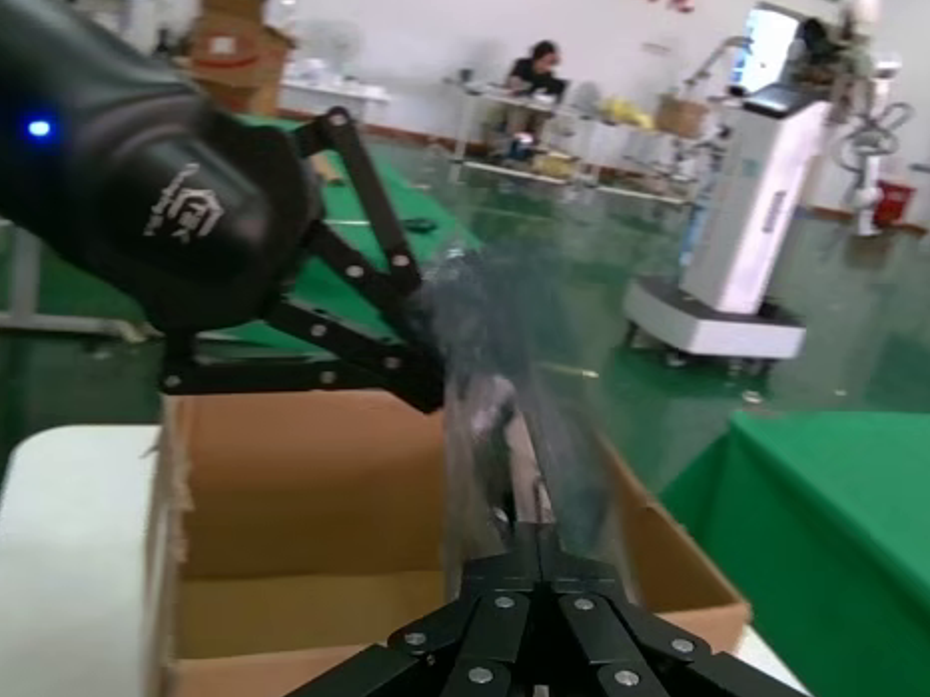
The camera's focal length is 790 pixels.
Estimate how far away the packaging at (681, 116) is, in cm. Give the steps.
True size ≈ 37.2 cm
Endpoints: (656, 110), (703, 122)
Size in the image = √((703 − 656)² + (122 − 110)²) = 49 px
Depth = focal length × true size ÷ size in the image = 790 × 37.2 ÷ 49 = 599.8 cm
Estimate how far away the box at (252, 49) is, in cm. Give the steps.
True size ≈ 39.6 cm
Endpoints: (193, 32), (285, 59)
Size in the image = √((285 − 193)² + (59 − 32)²) = 96 px
Depth = focal length × true size ÷ size in the image = 790 × 39.6 ÷ 96 = 325.9 cm
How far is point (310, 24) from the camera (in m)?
5.681
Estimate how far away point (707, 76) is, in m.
6.728
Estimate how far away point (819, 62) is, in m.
3.194
